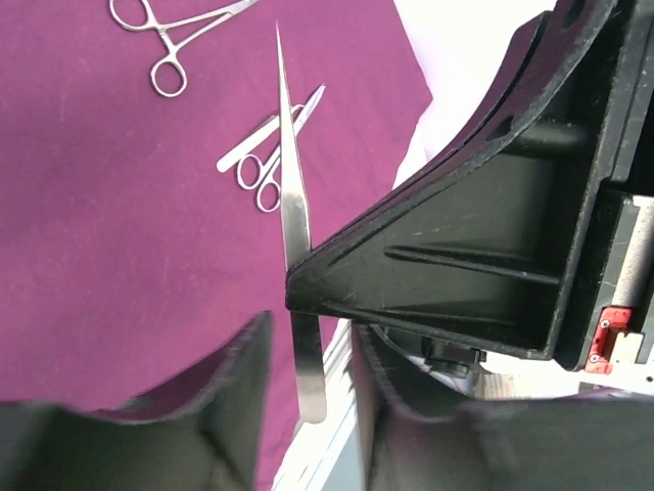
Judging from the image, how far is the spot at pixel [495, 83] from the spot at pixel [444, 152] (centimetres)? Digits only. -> 3.1
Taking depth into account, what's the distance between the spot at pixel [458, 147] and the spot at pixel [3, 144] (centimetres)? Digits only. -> 22.5
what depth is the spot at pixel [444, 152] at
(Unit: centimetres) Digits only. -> 13.2
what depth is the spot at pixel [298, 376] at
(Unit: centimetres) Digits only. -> 13.9
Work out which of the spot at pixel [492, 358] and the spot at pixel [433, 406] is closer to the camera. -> spot at pixel [433, 406]
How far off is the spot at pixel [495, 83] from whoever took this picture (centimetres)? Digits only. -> 13.5
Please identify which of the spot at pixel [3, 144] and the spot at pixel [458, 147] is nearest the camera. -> spot at pixel [458, 147]
